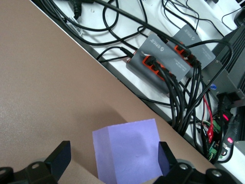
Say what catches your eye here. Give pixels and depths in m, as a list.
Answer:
- block (130, 149): 0.149 m

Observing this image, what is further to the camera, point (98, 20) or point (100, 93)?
point (98, 20)

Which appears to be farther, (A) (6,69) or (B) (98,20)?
(B) (98,20)

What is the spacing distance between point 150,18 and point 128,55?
153 millimetres

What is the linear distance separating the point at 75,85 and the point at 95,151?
93mm

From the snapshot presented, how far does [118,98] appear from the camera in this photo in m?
0.231

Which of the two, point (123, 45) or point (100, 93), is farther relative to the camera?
point (123, 45)

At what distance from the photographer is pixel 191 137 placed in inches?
11.46

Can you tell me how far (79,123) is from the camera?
0.193 m

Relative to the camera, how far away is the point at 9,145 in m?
0.155

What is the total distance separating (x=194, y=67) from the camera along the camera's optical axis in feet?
0.864

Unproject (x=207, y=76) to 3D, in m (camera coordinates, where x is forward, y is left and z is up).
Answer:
(0.337, -0.190, 0.038)

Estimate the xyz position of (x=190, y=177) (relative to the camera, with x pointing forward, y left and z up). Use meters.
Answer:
(0.096, -0.043, -0.054)

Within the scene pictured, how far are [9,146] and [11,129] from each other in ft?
0.057

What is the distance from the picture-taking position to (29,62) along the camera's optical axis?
189 mm

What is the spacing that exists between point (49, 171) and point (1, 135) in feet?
0.334

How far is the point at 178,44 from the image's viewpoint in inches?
8.71

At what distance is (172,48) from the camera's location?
0.299 meters
